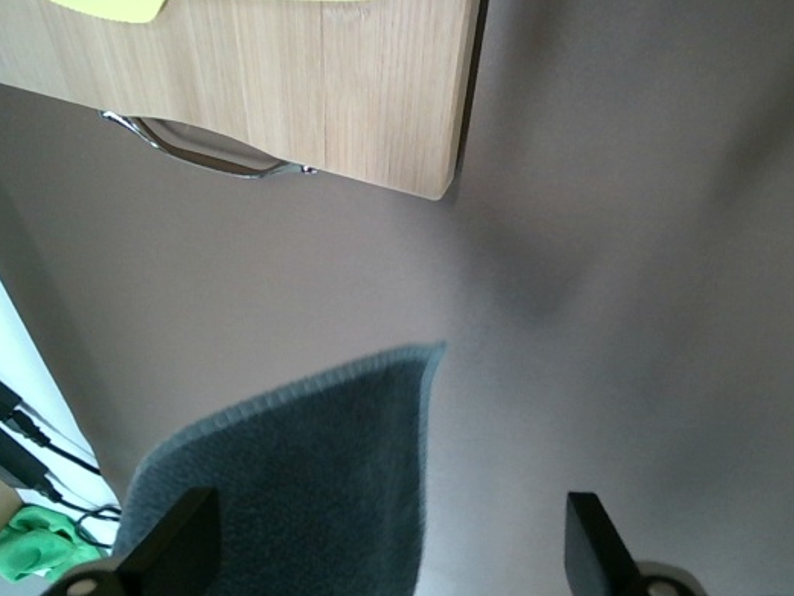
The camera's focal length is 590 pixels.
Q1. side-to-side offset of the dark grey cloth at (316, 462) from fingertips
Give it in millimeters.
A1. It comes to 25 mm left.

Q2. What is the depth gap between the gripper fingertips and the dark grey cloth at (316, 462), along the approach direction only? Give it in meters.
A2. Close to 0.015 m.

